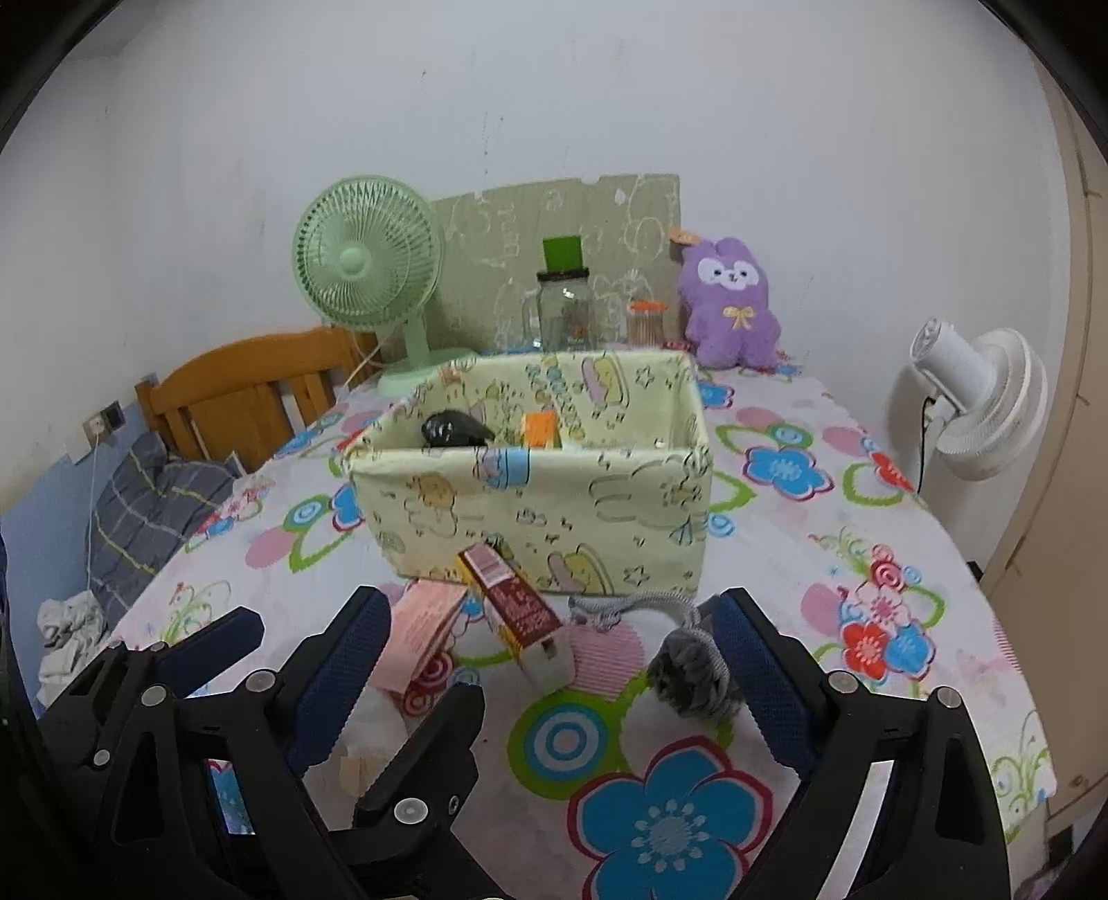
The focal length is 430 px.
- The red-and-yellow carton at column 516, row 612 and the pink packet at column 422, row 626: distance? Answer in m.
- about 0.076 meters
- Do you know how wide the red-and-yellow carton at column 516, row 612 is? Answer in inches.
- about 1.0 inches
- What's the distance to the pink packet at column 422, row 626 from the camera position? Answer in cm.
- about 21.8 centimeters
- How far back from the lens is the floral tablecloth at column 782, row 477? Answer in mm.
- about 312 millimeters
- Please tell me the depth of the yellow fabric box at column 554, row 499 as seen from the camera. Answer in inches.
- about 8.0 inches
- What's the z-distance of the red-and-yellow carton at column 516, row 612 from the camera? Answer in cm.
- about 17.4 centimeters
